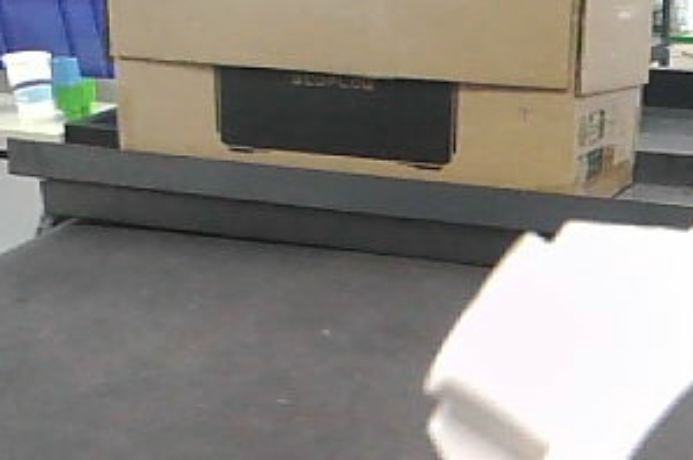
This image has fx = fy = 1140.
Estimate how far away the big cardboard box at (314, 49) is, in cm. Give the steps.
Actual size ≈ 50.9 cm
Endpoints: (113, 42), (647, 63)
Size in the image = √((647 − 113)² + (63 − 42)²) = 534 px
Distance = focal length × actual size / size in the image = 1140 × 50.9 / 534 = 108.7 cm
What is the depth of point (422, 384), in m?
0.826
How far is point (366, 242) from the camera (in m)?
1.057
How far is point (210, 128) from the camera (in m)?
1.087
